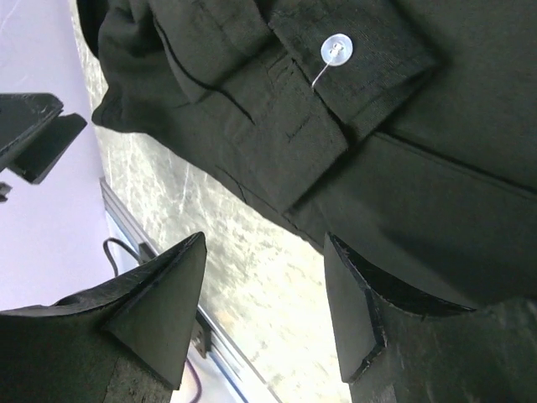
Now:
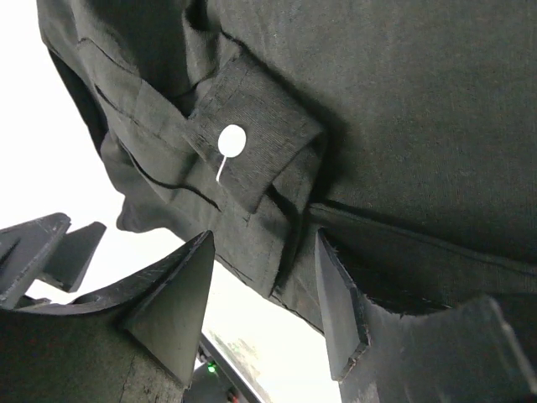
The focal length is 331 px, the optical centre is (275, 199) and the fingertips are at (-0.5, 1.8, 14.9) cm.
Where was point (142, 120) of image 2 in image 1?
[210, 4]
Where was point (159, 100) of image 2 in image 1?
out of view
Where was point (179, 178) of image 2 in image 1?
[218, 79]
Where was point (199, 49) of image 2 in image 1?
out of view
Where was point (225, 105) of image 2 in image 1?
[333, 13]
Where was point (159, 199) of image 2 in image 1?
[174, 98]
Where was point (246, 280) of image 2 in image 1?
[252, 198]
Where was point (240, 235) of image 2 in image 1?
[272, 151]
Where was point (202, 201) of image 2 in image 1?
[236, 109]
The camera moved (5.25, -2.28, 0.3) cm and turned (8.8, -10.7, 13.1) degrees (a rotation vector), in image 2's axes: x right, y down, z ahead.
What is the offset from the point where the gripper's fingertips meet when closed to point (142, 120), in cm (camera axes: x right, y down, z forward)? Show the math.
Match in image 1: (210, 4)
Lens distortion: small
Without the rotation = (210, 4) rotated by (-8.8, 10.7, -13.1) degrees = (242, 82)
Disparity in x = 242 - 142 = 100 px
Pixels from centre = 242 - 275 = -33 px
Depth = (focal length · move right - pixels from centre · move ahead) / disparity = (331 · 5.25 - (-33) · 0.3) / 100 = (1737.75 - (-9.9)) / 100 = 1747.65 / 100 = 17.5 cm
Right of the camera = (x - centre x) · depth / focal length = (142 - 275) · 17.5 / 331 = -7.0 cm
Down from the camera = (y - centre y) · depth / focal length = (120 - 199) · 17.5 / 331 = -4.2 cm
From the fingertips = (right, down, depth) - fingertips = (-7.0, -4.2, 17.5) - (-0.5, 1.8, 14.9) = (-6.5, -6.0, 2.6) cm
If I closed now, would that point be between the fingertips? no
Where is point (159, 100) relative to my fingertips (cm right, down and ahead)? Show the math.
Match in image 1: out of view, so can't triangulate
Estimated depth ≈ 17.1 cm
Right of the camera = (x - centre x) · depth / focal length = (159 - 275) · 17.1 / 331 = -6.0 cm
Down from the camera = (y - centre y) · depth / focal length = (100 - 199) · 17.1 / 331 = -5.1 cm
From the fingertips = (right, down, depth) - fingertips = (-6.0, -5.1, 17.1) - (-0.5, 1.8, 14.9) = (-5.5, -6.9, 2.2) cm
If I closed now, would that point be between the fingertips? no
